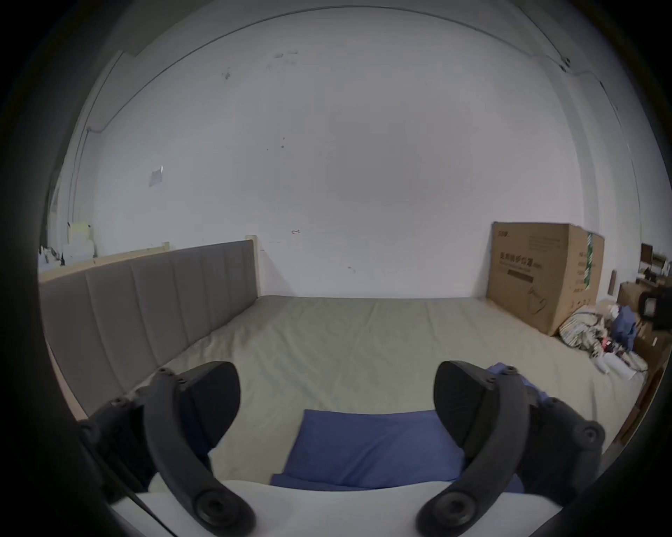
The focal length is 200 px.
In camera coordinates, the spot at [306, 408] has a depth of 15 inches.
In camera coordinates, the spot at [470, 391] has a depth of 2 inches.
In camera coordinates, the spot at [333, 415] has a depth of 14 inches.
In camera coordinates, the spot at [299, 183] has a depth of 42 inches.
